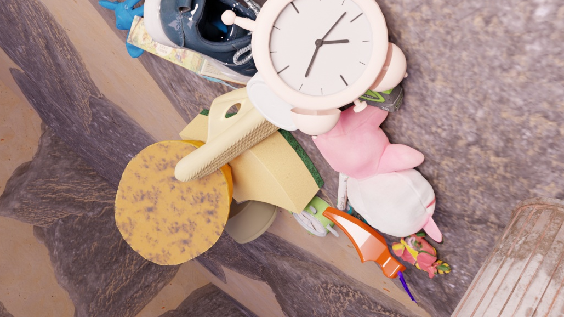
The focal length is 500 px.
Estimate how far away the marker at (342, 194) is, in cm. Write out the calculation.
Opposite edges: (344, 174), (341, 210)
Actual span across the line of sight ≈ 6.0 cm
Apparent span = sqrt((344 - 341)^2 + (210 - 174)^2) = 36 px
Distance from the camera = focal length * actual span / apparent span = 500 * 6.0 / 36 = 83.3 cm
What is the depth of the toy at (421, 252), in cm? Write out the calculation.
Opposite edges: (404, 237), (434, 276)
Actual span across the line of sight ≈ 7.7 cm
Apparent span = sqrt((434 - 404)^2 + (276 - 237)^2) = 49 px
Distance from the camera = focal length * actual span / apparent span = 500 * 7.7 / 49 = 78.6 cm
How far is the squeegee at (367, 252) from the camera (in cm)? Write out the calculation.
Opposite edges: (340, 210), (416, 302)
Actual span across the line of sight ≈ 19.6 cm
Apparent span = sqrt((416 - 340)^2 + (302 - 210)^2) = 119 px
Distance from the camera = focal length * actual span / apparent span = 500 * 19.6 / 119 = 82.4 cm
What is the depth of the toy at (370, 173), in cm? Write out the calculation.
Opposite edges: (361, 111), (440, 242)
Actual span across the line of sight ≈ 20.2 cm
Apparent span = sqrt((440 - 361)^2 + (242 - 111)^2) = 153 px
Distance from the camera = focal length * actual span / apparent span = 500 * 20.2 / 153 = 66.0 cm
